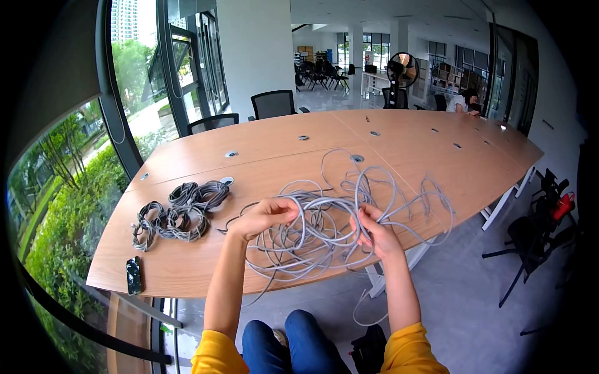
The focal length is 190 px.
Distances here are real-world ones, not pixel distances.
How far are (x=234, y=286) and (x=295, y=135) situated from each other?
93.2cm

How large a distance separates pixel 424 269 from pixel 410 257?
0.64 meters

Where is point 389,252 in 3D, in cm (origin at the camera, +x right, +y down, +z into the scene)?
(15.8, 11.6, 29.9)

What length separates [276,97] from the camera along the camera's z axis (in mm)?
1893

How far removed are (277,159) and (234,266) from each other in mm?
639

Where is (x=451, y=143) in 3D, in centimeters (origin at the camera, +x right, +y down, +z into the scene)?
(110.6, -31.9, 106.3)

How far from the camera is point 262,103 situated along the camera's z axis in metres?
1.86

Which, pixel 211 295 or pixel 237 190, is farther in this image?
pixel 237 190

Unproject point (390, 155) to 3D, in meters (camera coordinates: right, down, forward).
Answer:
(0.455, -0.160, 0.887)

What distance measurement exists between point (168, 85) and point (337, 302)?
2636mm

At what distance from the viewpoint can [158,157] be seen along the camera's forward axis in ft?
3.40

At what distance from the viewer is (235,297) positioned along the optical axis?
0.29 m

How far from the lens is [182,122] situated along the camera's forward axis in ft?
6.22

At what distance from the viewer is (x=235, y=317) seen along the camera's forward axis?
28.4cm

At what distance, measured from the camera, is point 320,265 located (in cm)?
40.0

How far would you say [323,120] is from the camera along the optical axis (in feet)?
4.07

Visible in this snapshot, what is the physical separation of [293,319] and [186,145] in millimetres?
1201

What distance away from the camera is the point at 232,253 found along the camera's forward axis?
0.30 metres

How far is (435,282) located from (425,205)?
0.82m
